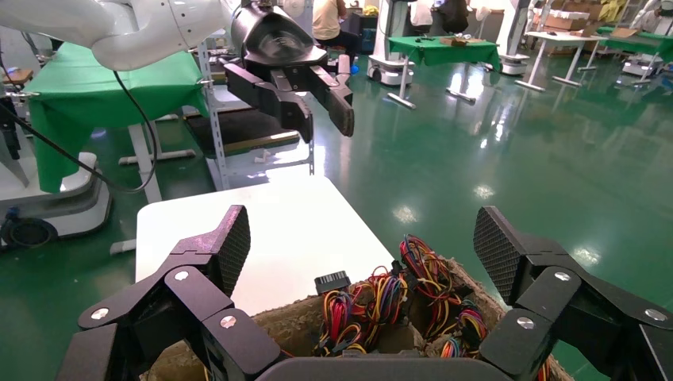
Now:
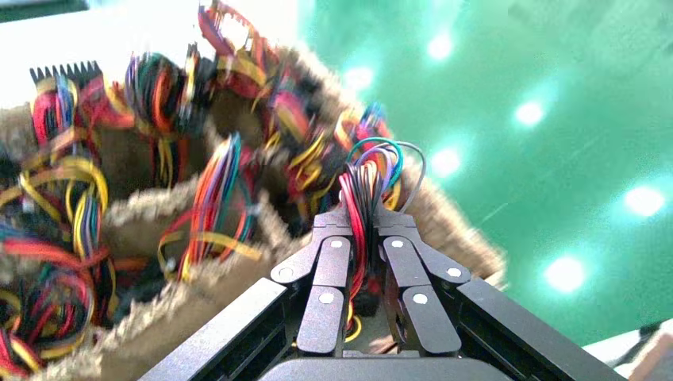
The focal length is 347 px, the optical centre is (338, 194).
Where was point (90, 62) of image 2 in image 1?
[343, 271]
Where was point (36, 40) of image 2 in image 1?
[211, 211]
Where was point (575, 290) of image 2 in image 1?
out of view
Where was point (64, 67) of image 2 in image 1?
[332, 277]
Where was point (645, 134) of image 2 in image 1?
out of view
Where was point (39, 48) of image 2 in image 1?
[213, 216]
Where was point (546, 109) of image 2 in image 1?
[606, 263]
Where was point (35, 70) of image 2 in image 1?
[319, 279]
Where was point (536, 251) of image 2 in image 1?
out of view
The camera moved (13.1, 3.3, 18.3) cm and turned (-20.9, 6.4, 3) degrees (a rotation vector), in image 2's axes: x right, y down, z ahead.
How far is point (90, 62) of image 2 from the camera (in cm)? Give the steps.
Same point in image 1: (343, 271)
Lens distortion: small
Without the rotation = (343, 271) rotated by (20.9, -6.4, -3) degrees = (305, 143)
Disparity in x = 305 - 90 = 215 px
Pixels from centre = 305 - 338 = -33 px
Depth = (focal length * move right - pixels from centre * move ahead) / disparity = (347 * 13.1 - (-33) * 18.3) / 215 = (4545.7 - (-603.9)) / 215 = 5149.6 / 215 = 24.0 cm
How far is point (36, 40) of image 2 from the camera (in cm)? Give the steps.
Same point in image 1: (211, 211)
Lens distortion: small
Without the rotation = (211, 211) rotated by (20.9, -6.4, -3) degrees = (155, 87)
Disparity in x = 155 - 36 = 119 px
Pixels from centre = 155 - 338 = -183 px
Depth = (focal length * move right - pixels from centre * move ahead) / disparity = (347 * 13.1 - (-183) * 18.3) / 119 = (4545.7 - (-3348.9)) / 119 = 7894.6 / 119 = 66.3 cm
